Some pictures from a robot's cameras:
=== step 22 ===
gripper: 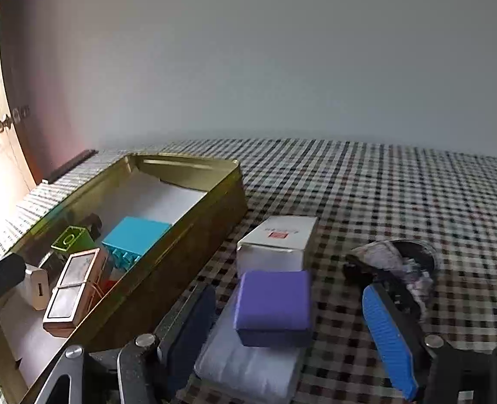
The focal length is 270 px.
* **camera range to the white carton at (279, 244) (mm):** 152
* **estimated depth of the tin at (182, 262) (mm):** 191
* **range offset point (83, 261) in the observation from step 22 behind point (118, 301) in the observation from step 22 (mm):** 32
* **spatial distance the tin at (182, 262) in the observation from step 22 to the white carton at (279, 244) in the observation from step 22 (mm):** 81
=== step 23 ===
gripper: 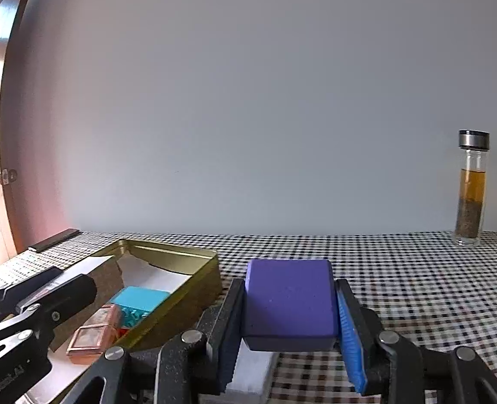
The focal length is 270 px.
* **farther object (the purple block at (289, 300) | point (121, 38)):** point (121, 38)
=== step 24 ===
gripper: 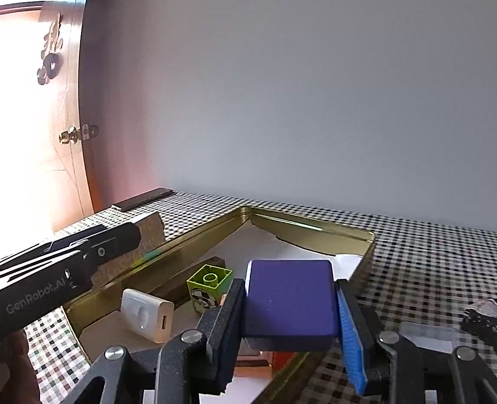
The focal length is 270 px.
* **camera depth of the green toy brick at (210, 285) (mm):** 222
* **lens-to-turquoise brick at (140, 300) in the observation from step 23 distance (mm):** 250
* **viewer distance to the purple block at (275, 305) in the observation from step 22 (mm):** 123
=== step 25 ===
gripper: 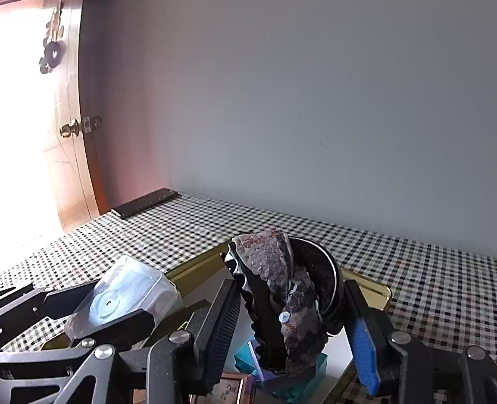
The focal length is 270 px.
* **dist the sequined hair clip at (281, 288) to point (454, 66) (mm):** 385
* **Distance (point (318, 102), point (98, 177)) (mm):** 772
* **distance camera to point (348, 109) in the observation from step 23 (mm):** 441
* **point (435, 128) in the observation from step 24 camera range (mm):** 358
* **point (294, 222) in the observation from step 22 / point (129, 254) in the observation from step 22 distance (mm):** 131
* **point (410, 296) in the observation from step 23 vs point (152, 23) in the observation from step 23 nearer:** point (410, 296) in the observation from step 23
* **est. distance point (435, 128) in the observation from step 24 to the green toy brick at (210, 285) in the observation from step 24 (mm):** 425
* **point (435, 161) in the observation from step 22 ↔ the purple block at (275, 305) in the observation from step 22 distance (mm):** 333
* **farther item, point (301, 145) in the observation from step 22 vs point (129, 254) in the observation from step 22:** point (301, 145) in the observation from step 22
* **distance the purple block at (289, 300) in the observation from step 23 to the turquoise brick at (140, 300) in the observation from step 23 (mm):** 211
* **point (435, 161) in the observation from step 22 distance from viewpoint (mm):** 308
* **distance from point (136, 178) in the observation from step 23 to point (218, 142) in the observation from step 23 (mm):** 229
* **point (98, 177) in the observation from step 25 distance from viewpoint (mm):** 824
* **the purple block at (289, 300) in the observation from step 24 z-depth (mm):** 101
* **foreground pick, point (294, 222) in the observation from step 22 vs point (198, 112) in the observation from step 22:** point (294, 222) in the observation from step 22
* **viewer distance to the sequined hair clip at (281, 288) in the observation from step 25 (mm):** 103
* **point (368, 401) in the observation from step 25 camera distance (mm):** 150
